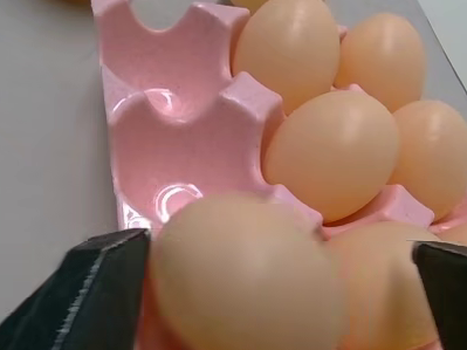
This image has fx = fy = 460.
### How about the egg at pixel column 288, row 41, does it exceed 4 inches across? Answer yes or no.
no

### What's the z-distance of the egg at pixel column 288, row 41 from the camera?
That's 6.4 inches.

